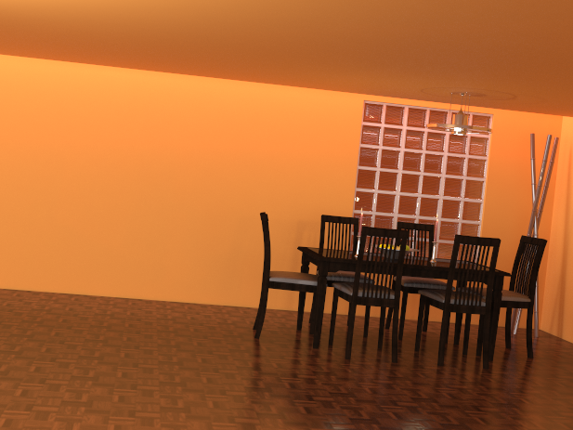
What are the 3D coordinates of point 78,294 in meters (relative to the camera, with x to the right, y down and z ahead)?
(-1.59, 0.61, 6.26)

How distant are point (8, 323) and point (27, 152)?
5.49 ft

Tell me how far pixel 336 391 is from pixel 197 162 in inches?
107

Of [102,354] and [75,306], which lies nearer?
[102,354]

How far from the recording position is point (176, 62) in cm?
526

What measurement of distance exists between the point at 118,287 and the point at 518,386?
10.1 feet

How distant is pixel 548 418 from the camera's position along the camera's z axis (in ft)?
13.4

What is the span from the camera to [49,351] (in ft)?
14.3

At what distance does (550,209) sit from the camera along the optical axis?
22.5 ft

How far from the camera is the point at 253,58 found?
4.78 metres

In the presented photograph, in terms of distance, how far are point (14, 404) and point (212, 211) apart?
125 inches

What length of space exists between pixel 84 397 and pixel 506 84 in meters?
3.01

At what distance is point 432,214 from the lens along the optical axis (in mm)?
6714

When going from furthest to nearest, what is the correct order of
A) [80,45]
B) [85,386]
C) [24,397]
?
1. [80,45]
2. [85,386]
3. [24,397]

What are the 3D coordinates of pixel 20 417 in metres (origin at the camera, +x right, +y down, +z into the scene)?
(-1.05, 0.80, 3.22)

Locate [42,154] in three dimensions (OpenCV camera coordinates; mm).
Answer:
(-1854, -458, 6168)

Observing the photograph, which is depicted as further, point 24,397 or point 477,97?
point 477,97

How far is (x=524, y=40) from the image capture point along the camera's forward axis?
351cm

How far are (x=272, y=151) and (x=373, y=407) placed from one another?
2.93 meters

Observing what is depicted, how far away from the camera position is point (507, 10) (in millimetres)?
2984

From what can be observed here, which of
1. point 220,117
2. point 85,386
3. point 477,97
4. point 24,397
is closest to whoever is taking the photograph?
point 24,397

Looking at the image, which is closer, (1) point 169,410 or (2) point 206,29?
(1) point 169,410

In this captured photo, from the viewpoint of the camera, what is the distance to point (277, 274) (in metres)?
5.34
